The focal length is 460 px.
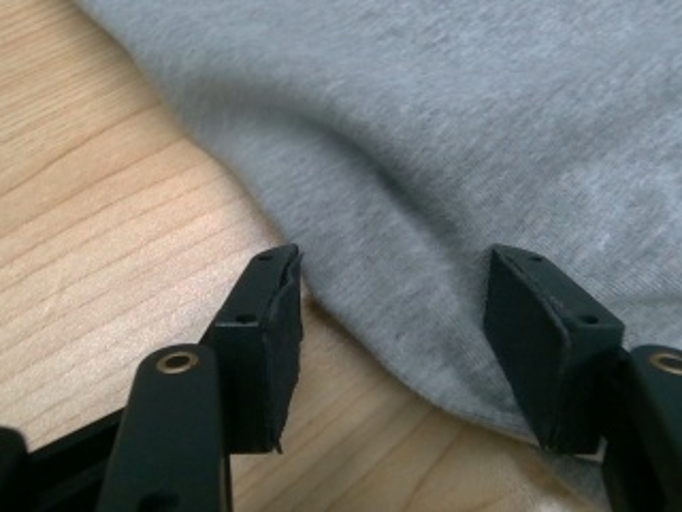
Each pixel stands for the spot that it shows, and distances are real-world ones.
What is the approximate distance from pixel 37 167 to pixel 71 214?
19 mm

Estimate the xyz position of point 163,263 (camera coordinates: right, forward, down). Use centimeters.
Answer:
(-4.5, 11.7, 0.2)

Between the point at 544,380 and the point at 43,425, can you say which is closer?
the point at 544,380

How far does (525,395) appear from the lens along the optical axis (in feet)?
0.265

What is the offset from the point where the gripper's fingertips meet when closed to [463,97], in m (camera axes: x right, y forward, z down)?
(0.019, 0.002, -0.047)

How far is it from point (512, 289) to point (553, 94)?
0.058 meters

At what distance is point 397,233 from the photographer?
9.9 centimetres

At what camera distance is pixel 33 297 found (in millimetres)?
114

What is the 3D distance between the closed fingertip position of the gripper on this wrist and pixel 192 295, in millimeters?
48

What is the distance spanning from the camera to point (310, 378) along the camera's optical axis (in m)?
0.106

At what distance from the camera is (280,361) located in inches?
3.04

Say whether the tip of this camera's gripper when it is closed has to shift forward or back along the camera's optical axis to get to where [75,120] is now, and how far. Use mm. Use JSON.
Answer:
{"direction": "forward", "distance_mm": 20}

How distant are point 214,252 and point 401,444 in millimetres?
64

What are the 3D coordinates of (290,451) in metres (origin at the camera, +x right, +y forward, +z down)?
(-0.011, 0.100, 0.042)

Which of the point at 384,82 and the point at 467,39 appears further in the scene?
the point at 467,39

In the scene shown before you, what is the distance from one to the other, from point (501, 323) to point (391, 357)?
2.3 centimetres

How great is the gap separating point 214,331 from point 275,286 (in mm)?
14

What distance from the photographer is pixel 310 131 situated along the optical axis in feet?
0.359

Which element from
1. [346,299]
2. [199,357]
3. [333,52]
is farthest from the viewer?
[333,52]

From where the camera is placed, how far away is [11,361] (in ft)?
0.354

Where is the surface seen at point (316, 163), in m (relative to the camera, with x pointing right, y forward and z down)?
(-0.006, 0.107, -0.021)

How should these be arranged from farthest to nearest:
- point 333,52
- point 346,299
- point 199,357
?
point 333,52
point 346,299
point 199,357

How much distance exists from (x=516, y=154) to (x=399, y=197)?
2.8 centimetres

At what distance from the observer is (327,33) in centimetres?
12.7

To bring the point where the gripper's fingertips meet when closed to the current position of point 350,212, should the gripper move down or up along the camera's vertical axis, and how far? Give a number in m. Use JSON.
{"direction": "up", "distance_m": 0.017}

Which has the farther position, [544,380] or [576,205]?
[576,205]

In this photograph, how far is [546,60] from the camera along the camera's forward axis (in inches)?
4.84
